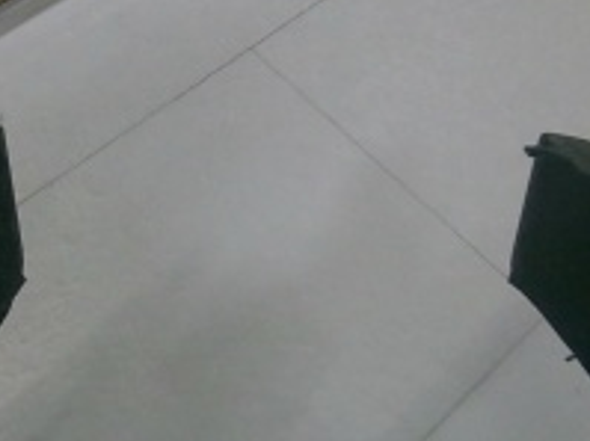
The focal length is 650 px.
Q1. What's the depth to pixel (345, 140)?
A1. approx. 0.153 m

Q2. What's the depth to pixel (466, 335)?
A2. approx. 0.135 m

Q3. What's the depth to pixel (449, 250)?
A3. approx. 0.143 m

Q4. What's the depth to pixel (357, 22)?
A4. approx. 0.170 m

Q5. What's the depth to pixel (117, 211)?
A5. approx. 0.139 m

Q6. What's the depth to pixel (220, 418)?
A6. approx. 0.122 m

